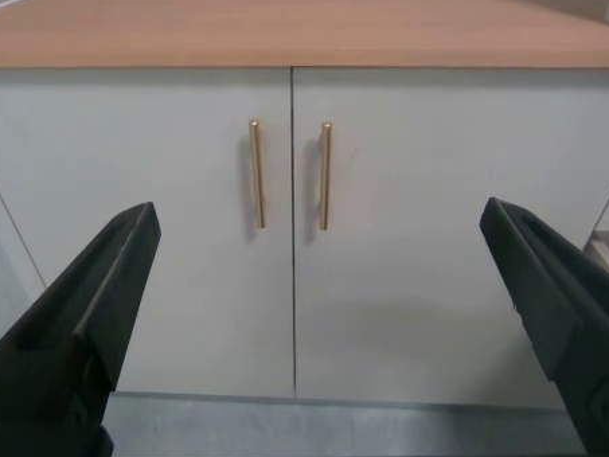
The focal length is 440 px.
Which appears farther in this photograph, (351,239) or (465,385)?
(465,385)

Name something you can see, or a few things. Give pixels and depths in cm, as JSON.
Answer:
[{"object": "cabinet doors", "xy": [426, 254], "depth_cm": 62.3}]

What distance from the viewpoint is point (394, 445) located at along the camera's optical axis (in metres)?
0.892

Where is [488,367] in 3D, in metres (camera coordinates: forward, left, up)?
(0.787, -0.329, -0.250)

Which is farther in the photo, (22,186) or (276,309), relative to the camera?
(276,309)

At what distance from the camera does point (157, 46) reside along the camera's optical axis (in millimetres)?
450

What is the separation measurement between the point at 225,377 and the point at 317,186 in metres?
0.462

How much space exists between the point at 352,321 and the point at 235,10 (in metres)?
0.502

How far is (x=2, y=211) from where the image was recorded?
0.587m

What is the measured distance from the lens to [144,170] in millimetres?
544

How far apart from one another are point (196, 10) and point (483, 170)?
0.443 metres

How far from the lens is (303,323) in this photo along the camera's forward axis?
0.721 m

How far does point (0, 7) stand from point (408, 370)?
2.862 ft

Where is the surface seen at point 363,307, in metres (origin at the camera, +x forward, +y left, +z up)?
(0.692, -0.092, -0.125)

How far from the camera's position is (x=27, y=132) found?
514 millimetres

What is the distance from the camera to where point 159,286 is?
2.193 ft

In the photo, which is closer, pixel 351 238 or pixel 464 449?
pixel 351 238

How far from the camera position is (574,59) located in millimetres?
445
